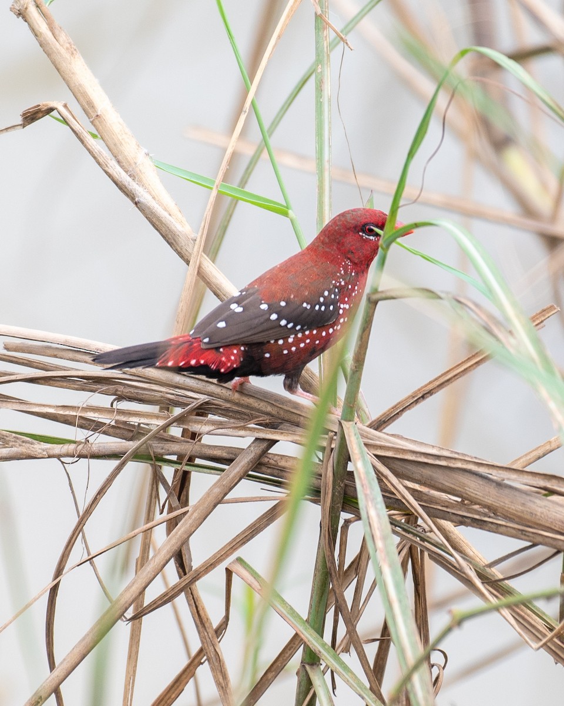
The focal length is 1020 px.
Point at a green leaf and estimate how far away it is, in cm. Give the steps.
Pixel: (225, 189)
Endpoints: (151, 159), (291, 213)
Size in pixels = sqrt((291 - 151)^2 + (213 - 159)^2) = 150 px
True size ≈ 4.5 cm
Distance = focal length * true size / size in pixels = 1020 * 4.5 / 150 = 30.6 cm
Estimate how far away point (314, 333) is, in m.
0.338
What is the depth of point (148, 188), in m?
0.332
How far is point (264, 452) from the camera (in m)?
0.277
